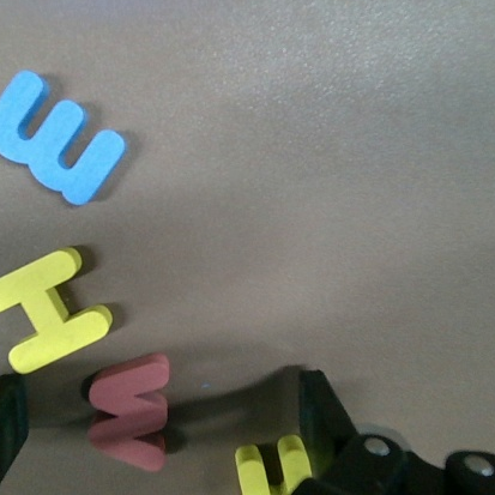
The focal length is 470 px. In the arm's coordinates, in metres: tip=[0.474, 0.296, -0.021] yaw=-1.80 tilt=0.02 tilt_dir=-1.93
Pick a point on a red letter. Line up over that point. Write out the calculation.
Red letter: at (130, 410)
Spot straight below the gripper: (163, 377)
Error right in the picture ≈ -0.009 m
Error up in the picture ≈ 0.001 m
Picture right, in the arm's axes = (cos(yaw), sin(yaw)) = (cos(-1.80), sin(-1.80)) = (-0.227, -0.974)
Picture up, in the arm's axes = (-sin(yaw), cos(yaw)) = (0.974, -0.227)
Move = error right * picture right + error up * picture up = -0.009 * (-0.227, -0.974) + 0.001 * (0.974, -0.227) = (0.003, 0.009) m
New position = tip + move = (0.474, 0.296) + (0.003, 0.009) = (0.477, 0.305) m
Length of the move = sqrt(0.003^2 + 0.009^2) = 0.009 m
Already lined up (within 0.02 m)? 0.009 < 0.02, so yes
